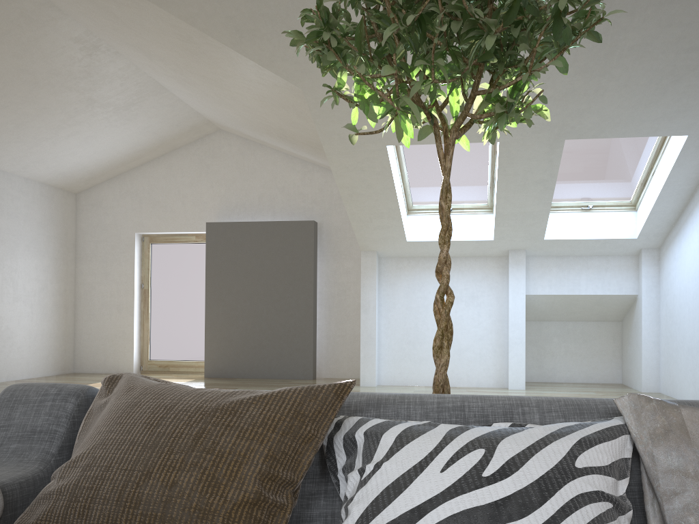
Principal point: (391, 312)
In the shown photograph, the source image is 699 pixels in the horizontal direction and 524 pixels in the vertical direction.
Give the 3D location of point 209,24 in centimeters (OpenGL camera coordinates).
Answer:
(-135, 214, -450)

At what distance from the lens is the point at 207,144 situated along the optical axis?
358 inches

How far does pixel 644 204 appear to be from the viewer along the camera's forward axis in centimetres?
671

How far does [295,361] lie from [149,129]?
12.3ft

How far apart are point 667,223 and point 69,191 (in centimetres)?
838

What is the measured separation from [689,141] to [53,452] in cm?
566

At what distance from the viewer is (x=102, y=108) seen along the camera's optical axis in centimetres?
739

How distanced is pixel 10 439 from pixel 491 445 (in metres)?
0.98

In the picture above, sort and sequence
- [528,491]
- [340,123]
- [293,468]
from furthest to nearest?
[340,123]
[293,468]
[528,491]

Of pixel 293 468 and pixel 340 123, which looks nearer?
pixel 293 468

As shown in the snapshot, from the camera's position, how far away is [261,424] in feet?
3.35

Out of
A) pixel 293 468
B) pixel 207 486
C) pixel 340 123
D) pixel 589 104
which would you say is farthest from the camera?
pixel 340 123

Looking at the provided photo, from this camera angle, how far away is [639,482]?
1.05m

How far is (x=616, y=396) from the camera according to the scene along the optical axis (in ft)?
22.4

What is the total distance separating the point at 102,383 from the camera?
1.25m

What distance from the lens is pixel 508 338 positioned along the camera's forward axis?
7.44 metres

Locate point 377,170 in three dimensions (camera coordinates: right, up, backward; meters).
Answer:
(-0.14, 1.42, -6.09)

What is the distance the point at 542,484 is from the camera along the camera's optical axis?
886 millimetres

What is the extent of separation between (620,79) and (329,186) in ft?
16.0

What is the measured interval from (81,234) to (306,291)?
380 centimetres

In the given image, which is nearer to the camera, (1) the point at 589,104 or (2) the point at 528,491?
(2) the point at 528,491

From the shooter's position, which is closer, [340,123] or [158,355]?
[340,123]

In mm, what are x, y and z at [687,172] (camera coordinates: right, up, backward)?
(2850, 1347, -5827)
